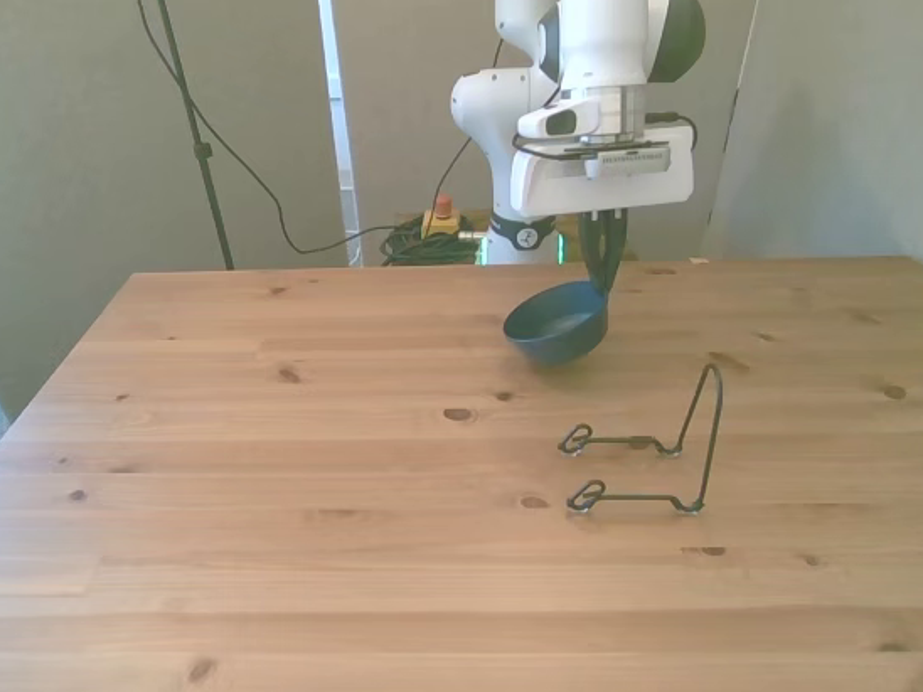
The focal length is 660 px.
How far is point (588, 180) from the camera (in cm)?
69.5
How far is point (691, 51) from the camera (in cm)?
72.3
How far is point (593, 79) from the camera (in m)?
0.65
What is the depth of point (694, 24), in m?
0.71
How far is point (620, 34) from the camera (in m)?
0.63
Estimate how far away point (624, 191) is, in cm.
70.4
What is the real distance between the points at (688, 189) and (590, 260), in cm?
12.6
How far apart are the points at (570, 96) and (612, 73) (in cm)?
4.6
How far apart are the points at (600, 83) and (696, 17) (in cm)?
16.7
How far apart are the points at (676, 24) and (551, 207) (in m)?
0.24
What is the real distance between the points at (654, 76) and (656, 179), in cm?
12.9
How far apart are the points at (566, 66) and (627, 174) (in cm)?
12.8
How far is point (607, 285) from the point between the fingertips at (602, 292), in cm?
1.5
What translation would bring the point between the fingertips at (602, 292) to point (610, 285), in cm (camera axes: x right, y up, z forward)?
0.6, 0.7, -1.3
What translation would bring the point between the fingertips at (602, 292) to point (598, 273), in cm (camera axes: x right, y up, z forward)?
-0.9, 2.0, -1.9
